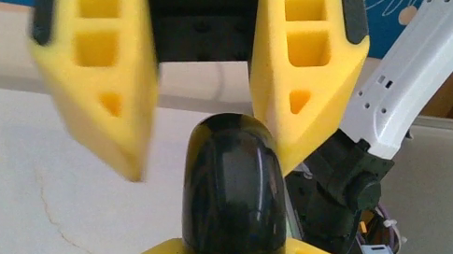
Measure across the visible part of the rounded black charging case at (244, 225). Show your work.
True span ~ 1.9 cm
Endpoints: (182, 225), (286, 225)
Span in the image = 286 - 182 = 104 px
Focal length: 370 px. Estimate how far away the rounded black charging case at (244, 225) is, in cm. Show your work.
Distance = focal length * true span / span in the image = 370 * 1.9 / 104 = 6.8 cm
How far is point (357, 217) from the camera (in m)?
0.44
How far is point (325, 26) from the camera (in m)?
0.09
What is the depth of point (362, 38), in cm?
9.3
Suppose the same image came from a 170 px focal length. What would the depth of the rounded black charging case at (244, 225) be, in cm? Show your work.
Distance = focal length * true span / span in the image = 170 * 1.9 / 104 = 3.1 cm
